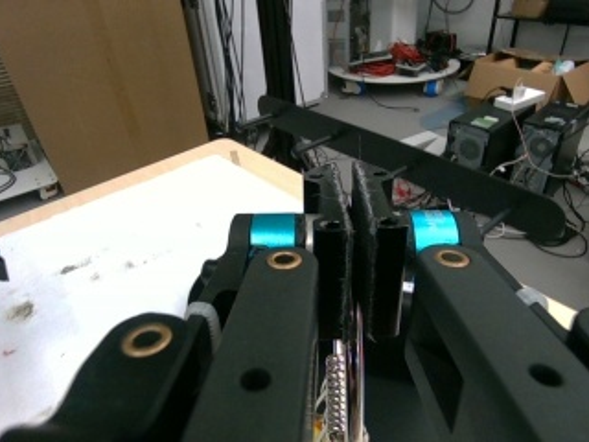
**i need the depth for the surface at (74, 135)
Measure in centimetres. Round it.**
Around 175 cm

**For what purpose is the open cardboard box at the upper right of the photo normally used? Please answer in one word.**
Storage

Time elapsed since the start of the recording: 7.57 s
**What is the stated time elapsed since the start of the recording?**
7.57 seconds

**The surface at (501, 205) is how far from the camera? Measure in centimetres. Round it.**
Around 21 cm

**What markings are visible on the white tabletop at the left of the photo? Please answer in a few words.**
Dark smudges and stains

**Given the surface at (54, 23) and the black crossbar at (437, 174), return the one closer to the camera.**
The black crossbar at (437, 174)

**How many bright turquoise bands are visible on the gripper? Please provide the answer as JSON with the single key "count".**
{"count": 2}

